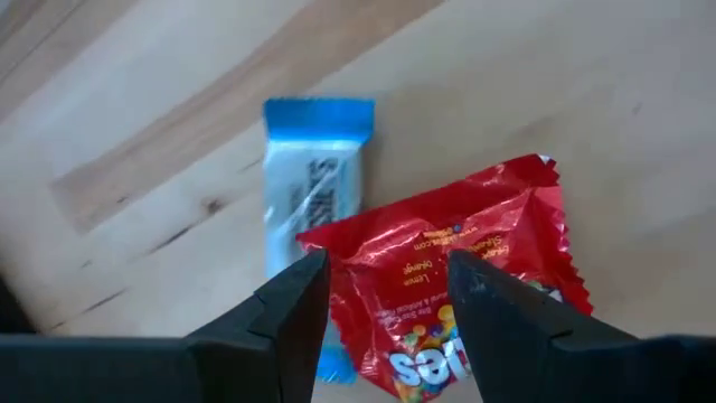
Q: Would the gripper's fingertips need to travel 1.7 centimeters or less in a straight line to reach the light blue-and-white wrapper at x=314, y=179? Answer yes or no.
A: no
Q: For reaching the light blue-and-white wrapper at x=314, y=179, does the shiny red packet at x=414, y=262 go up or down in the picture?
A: up
